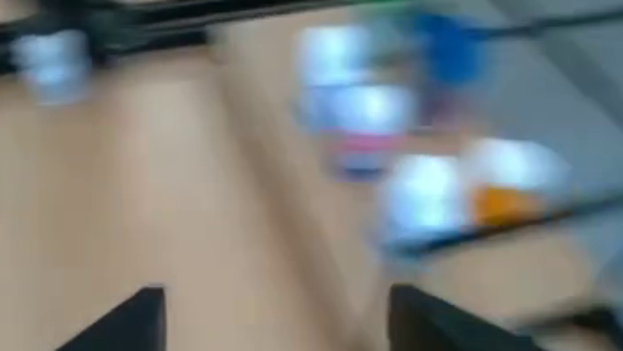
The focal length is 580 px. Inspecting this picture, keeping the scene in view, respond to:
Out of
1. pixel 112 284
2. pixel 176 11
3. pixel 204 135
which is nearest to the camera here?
pixel 112 284

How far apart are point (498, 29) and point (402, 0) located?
6.452 feet

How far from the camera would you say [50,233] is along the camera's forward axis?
48.6 centimetres

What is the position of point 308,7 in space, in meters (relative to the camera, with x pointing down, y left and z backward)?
(-0.208, 0.007, -0.735)

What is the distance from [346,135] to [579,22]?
231.9 centimetres

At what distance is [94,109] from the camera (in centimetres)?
59.9

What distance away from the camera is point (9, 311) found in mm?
430

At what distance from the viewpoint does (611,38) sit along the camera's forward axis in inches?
96.03

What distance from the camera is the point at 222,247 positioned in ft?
1.637

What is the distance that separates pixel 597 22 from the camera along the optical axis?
250.7 cm

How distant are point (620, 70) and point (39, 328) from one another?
7.742 feet

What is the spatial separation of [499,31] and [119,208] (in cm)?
216.1

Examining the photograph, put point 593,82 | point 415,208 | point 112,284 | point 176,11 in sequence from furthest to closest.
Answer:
1. point 593,82
2. point 176,11
3. point 112,284
4. point 415,208

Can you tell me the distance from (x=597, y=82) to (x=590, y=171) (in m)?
0.479

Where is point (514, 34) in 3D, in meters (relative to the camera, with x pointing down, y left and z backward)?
(-0.541, -0.770, -2.384)

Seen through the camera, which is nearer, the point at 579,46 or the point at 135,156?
the point at 135,156

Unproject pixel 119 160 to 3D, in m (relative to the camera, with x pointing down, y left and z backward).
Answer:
(-0.015, 0.193, -0.554)

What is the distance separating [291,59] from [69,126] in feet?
0.795

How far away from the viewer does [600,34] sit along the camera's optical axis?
2443 millimetres

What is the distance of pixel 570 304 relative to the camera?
46.2cm

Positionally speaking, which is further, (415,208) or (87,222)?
(87,222)

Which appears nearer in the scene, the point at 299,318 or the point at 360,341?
the point at 360,341

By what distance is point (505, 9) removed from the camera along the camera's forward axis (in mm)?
2496
